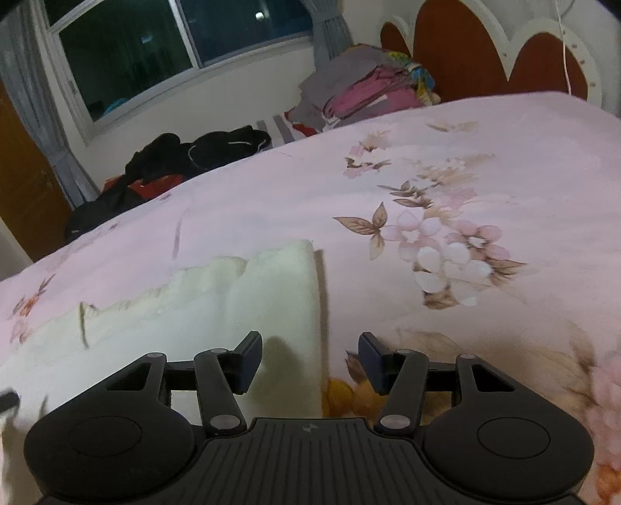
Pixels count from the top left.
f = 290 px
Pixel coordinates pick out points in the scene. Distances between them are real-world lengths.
Straight-line distance, the point at (209,40) to the point at (147,314)? Reply in plain English.
Answer: The point at (209,40) and the point at (147,314) sit about 180.7cm from each other.
Is it the point at (223,387) or the point at (209,40) that's closer to the camera? Reply in plain English.
Answer: Comparing the point at (223,387) and the point at (209,40), the smaller distance from the camera belongs to the point at (223,387).
I need to know: is the point at (94,143) over 300cm from the camera?
Answer: no
Looking at this photo, what's the depth of the point at (398,133)? Reply in plain English.
Answer: The z-distance from the camera to the point at (398,133) is 35.6cm.
Camera-to-point at (351,57) range? Reply in plain English.
Answer: The camera is separated from the point at (351,57) by 115.6cm.
i need the depth for the point at (359,277)
Reply in plain English.
Answer: The camera sees the point at (359,277) at a depth of 21.4cm.
